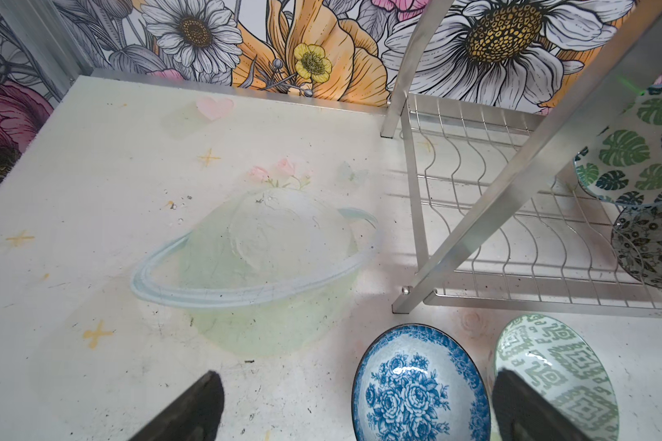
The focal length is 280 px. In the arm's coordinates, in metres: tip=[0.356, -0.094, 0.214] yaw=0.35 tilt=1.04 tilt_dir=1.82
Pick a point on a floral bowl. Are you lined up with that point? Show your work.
Floral bowl: pixel (418, 395)
Spot straight below the gripper: (322, 410)
Offset right in the picture ~ 0.092 m
Offset up in the picture ~ 0.010 m
Picture right, in the arm's axes = (cos(yaw), sin(yaw)) = (cos(0.35), sin(0.35)) = (0.939, 0.343)
Picture up, in the arm's axes = (-sin(yaw), cos(yaw)) = (-0.343, 0.939)
Move = offset right * picture right + offset up * picture up = 0.092 * (0.939, 0.343) + 0.010 * (-0.343, 0.939) = (0.083, 0.041) m
Goal = tip + move = (0.356, -0.094) + (0.083, 0.041) = (0.439, -0.053) m
Distance to move = sqrt(0.083**2 + 0.041**2) = 0.093 m
Lined up (within 0.02 m)? 0.093 >= 0.02, so no
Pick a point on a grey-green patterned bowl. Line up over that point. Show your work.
Grey-green patterned bowl: pixel (621, 165)
Spot straight below the gripper: (322, 410)
Offset right in the picture ~ 0.360 m
Offset up in the picture ~ 0.245 m
Picture right, in the arm's axes = (cos(yaw), sin(yaw)) = (cos(0.35), sin(0.35)) = (0.939, 0.343)
Picture up, in the arm's axes = (-sin(yaw), cos(yaw)) = (-0.343, 0.939)
Move = offset right * picture right + offset up * picture up = 0.360 * (0.939, 0.343) + 0.245 * (-0.343, 0.939) = (0.254, 0.354) m
Goal = tip + move = (0.356, -0.094) + (0.254, 0.354) = (0.610, 0.260) m
Distance to move = sqrt(0.254**2 + 0.354**2) = 0.436 m
Already lined up (within 0.02 m)? 0.436 >= 0.02, so no
